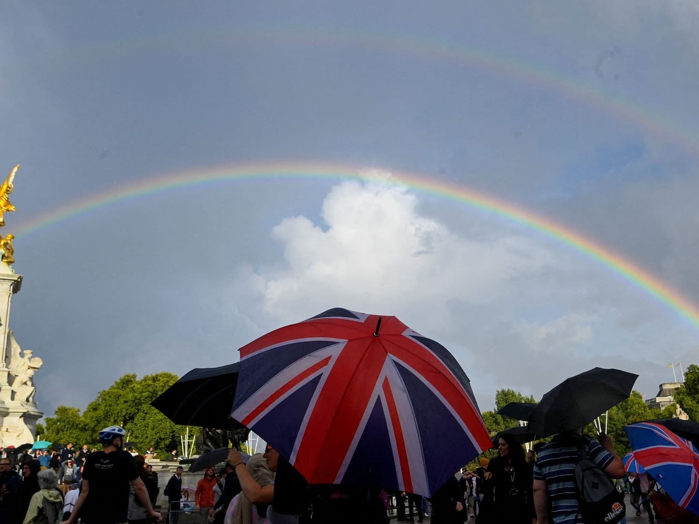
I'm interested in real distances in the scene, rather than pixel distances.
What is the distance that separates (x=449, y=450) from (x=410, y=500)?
15.9 meters

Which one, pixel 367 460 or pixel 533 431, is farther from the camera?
pixel 533 431

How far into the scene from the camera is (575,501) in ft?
16.6

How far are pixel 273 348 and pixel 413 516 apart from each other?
2000cm

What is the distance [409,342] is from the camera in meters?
3.84

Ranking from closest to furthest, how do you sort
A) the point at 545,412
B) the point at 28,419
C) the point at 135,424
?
the point at 545,412, the point at 28,419, the point at 135,424

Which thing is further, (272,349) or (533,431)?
(533,431)

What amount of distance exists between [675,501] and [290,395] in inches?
174

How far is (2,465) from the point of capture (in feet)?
33.8

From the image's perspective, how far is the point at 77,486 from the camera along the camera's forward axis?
15.3 meters

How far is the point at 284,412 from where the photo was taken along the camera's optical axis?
11.1 ft

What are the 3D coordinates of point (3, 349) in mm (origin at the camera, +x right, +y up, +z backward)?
(-25811, -6512, -46637)

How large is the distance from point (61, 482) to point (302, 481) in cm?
1896

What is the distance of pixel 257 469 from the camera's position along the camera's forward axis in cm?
487

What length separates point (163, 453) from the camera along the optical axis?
72.3 metres

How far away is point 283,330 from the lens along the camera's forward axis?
393cm

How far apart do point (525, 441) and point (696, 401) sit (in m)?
60.7

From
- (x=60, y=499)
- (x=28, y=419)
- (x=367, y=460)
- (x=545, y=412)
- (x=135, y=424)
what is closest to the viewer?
(x=367, y=460)

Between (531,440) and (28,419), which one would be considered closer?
(531,440)

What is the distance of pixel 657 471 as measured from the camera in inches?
231

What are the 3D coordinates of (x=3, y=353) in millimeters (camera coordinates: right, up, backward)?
(-25740, -6828, -46575)

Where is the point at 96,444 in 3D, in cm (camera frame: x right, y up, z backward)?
(-3192, -2302, -7891)

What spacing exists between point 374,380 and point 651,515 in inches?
741
